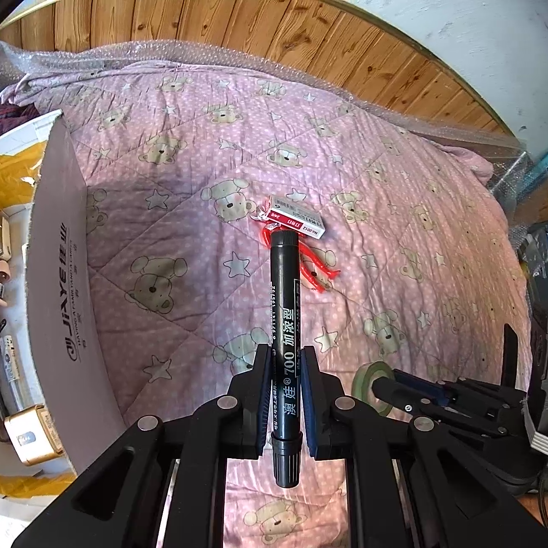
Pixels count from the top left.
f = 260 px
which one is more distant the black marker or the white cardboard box the white cardboard box
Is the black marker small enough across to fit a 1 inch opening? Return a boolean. true
